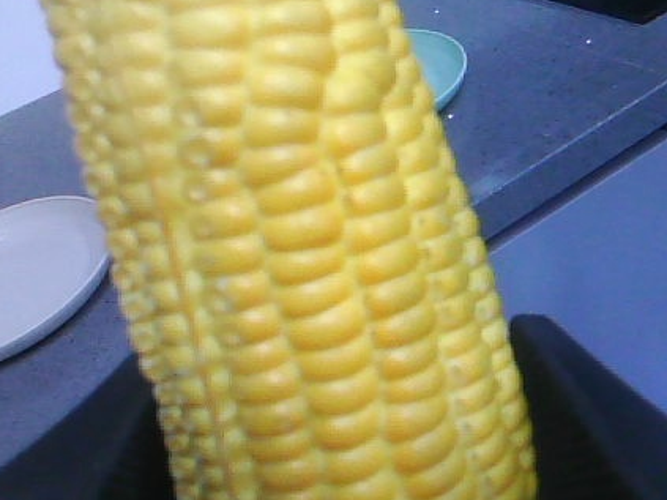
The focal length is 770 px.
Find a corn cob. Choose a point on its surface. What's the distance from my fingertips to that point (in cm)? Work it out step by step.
Where the fingertips would meet: pixel (351, 370), depth ≈ 12.0 cm
Corn cob: pixel (305, 281), depth ≈ 8.3 cm
Forward = object depth - fingertip depth = 8.3 - 12.0 = -3.7 cm
Right of the fingertips ≈ -0.5 cm
Down from the fingertips ≈ -1.9 cm
Distance = √(forward² + right² + down²) = √((-3.7)² + (-0.5)² + (-1.9)²) = 4.2 cm
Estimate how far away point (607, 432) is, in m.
0.083
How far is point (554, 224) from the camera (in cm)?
69.2
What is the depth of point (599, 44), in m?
0.780
